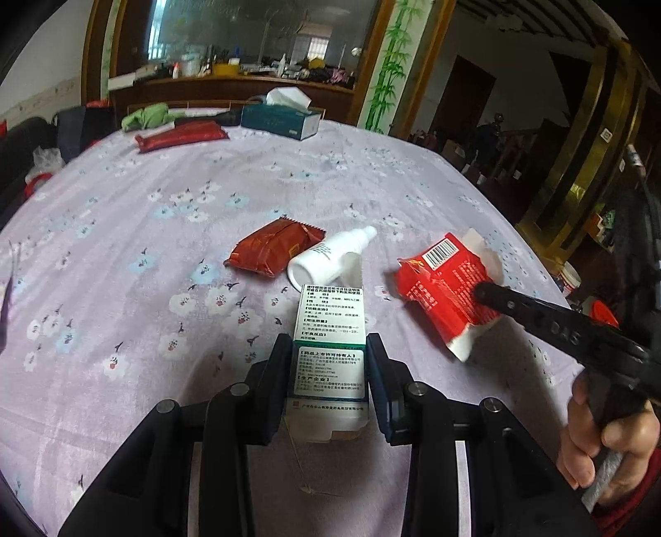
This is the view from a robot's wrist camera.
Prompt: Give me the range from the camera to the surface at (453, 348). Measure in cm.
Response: Around 16.4 centimeters

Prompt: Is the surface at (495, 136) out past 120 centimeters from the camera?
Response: Yep

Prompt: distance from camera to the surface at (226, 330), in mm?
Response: Around 150 millimeters

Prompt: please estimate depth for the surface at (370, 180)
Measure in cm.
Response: Around 36.9 centimeters

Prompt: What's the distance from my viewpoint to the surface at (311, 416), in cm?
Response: Around 8.9 centimeters

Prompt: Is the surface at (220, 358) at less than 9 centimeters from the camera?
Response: Nope

